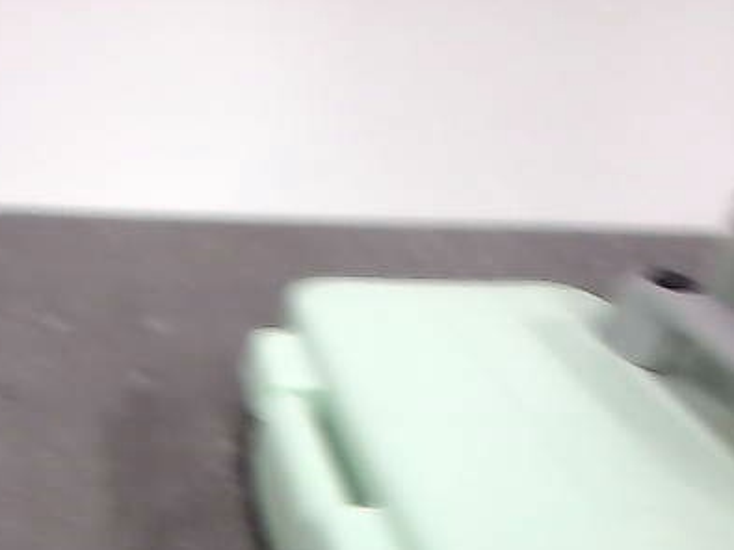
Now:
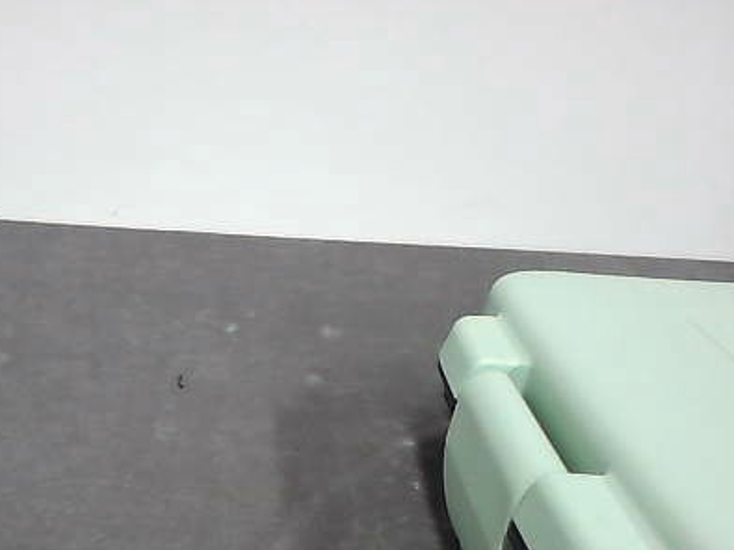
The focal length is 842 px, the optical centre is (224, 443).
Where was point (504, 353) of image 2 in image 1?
[299, 374]
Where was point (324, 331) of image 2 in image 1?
[147, 324]
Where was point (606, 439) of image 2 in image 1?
[383, 475]
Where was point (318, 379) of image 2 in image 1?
[143, 380]
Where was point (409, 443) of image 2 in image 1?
[230, 445]
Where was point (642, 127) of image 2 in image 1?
[440, 101]
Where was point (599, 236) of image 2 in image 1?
[407, 205]
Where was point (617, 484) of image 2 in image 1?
[390, 519]
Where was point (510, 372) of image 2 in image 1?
[303, 394]
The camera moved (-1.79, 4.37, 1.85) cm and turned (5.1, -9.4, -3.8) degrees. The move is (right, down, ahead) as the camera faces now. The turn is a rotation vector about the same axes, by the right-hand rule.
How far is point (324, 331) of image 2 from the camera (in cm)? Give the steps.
Match in image 1: (147, 324)
Lens distortion: small
Without the rotation = (147, 324) rotated by (-5.1, 9.4, 3.8) degrees = (291, 400)
Parallax in y = 400 - 331 = 69 px
Pixels from centre = 400 - 443 = -43 px
Depth = (focal length · move down - pixels from centre · move ahead) / parallax = (842 · 4.37 - (-43) · 1.85) / 69 = (3679.54 - (-79.55)) / 69 = 3759.09 / 69 = 54.5 cm
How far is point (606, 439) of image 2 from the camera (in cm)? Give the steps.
Match in image 1: (383, 475)
Lens distortion: small
Without the rotation = (383, 475) rotated by (-5.1, 9.4, 3.8) degrees = (529, 570)
Parallax in y = 570 - 439 = 131 px
Pixels from centre = 570 - 443 = 127 px
Depth = (focal length · move down - pixels from centre · move ahead) / parallax = (842 · 4.37 - 127 · 1.85) / 131 = (3679.54 - 234.95) / 131 = 3444.59 / 131 = 26.3 cm
